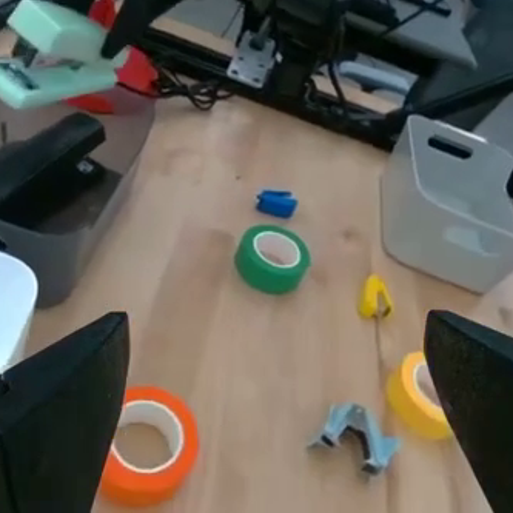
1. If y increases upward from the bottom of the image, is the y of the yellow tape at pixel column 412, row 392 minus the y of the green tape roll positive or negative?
Negative
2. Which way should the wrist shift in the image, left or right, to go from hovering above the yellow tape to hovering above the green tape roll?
Left
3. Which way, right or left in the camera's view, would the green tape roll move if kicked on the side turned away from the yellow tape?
Right
